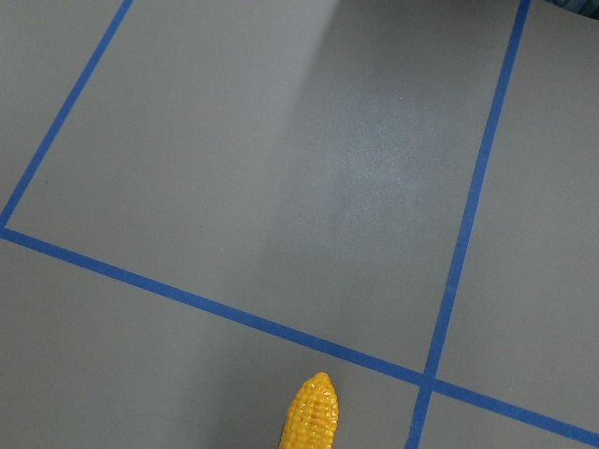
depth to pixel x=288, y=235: 38.6 centimetres
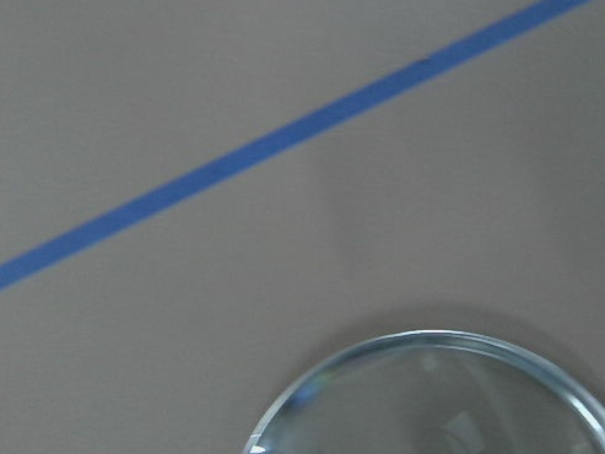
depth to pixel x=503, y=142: 25.1 centimetres
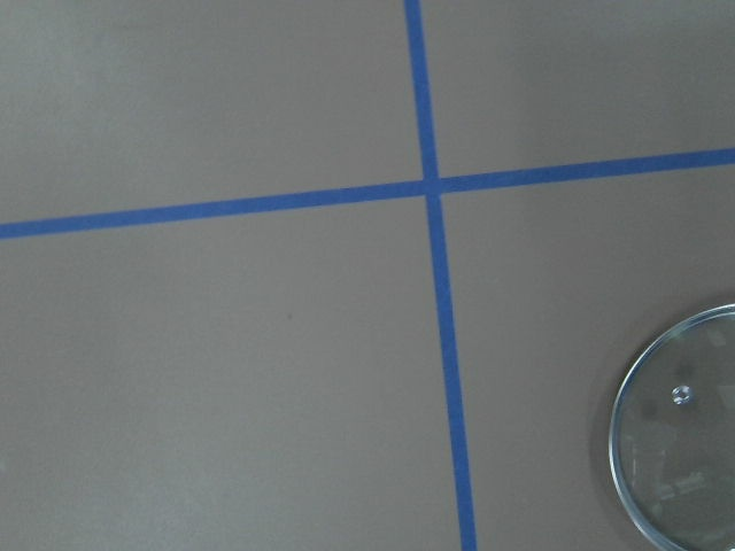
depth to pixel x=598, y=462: 34.4 centimetres
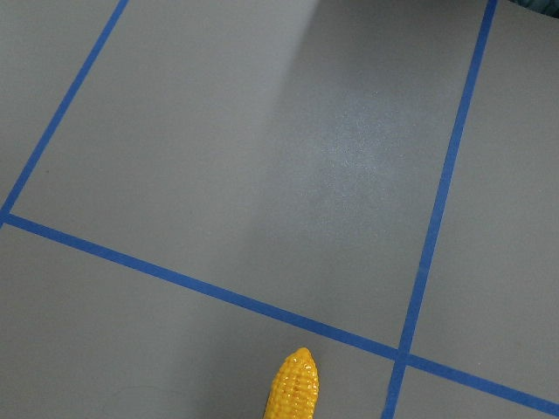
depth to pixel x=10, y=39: 45.1 centimetres
